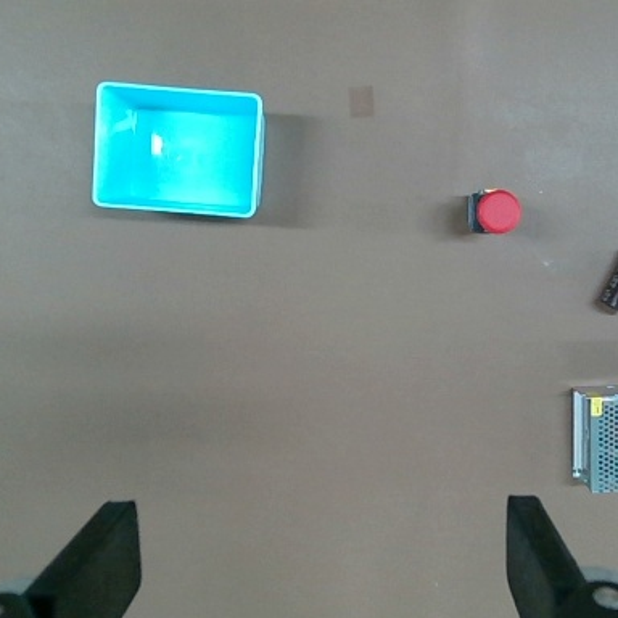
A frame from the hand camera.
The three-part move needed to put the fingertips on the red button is 0.127 m to the right, 0.084 m up and 0.396 m forward.
